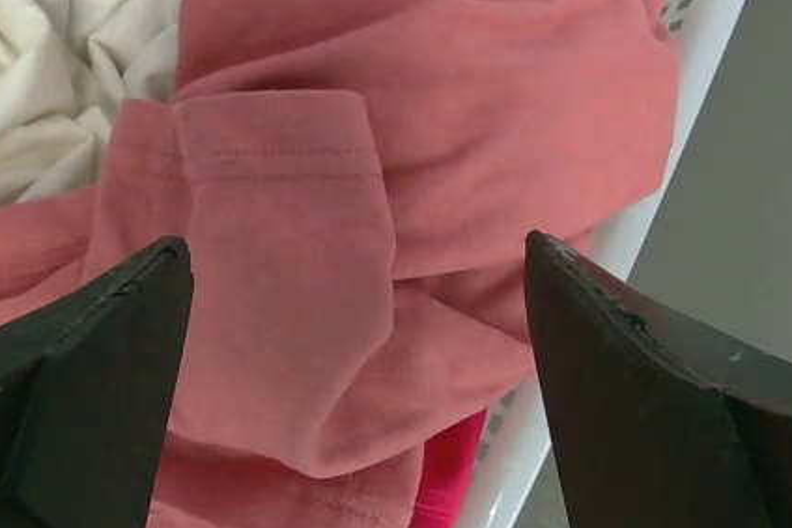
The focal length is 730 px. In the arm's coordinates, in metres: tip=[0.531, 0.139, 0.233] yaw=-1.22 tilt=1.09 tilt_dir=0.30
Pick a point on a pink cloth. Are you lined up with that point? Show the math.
Pink cloth: pixel (411, 88)
Where the gripper would land, going straight down: (346, 262)
Gap right in the image: about 0.016 m
Gap up in the image: about 0.045 m
Image right, in the arm's axes = (cos(yaw), sin(yaw)) = (cos(-1.22), sin(-1.22)) = (0.344, -0.939)
Image up, in the arm's axes = (-sin(yaw), cos(yaw)) = (0.939, 0.344)
Move = gap right * image right + gap up * image up = 0.016 * (0.344, -0.939) + 0.045 * (0.939, 0.344) = (0.048, 0.000) m
Target = tip + move = (0.531, 0.139) + (0.048, 0.000) = (0.579, 0.139) m
Distance to move = sqrt(0.048^2 + 0.000^2) = 0.048 m
Lined up (within 0.02 m)? 0.048 >= 0.02, so no
